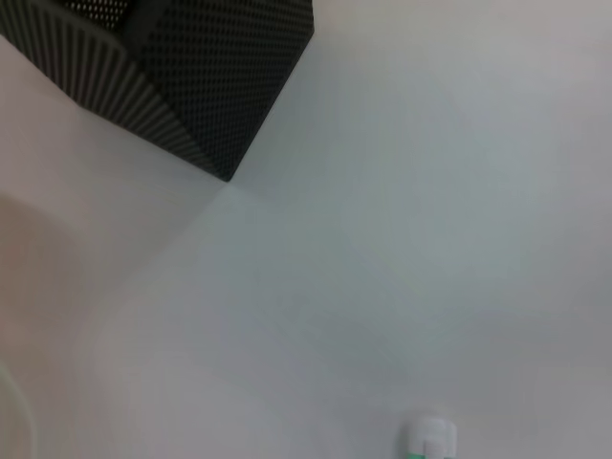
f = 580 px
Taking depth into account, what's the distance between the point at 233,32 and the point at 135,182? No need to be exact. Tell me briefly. Roughly 8cm in a straight line.
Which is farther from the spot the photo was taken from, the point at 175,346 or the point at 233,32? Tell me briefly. My answer is the point at 175,346.
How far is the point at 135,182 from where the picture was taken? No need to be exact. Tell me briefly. It's about 23cm away.
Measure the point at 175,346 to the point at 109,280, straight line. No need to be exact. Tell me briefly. Close to 4cm.
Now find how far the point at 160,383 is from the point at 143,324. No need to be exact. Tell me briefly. About 2cm, straight-line.
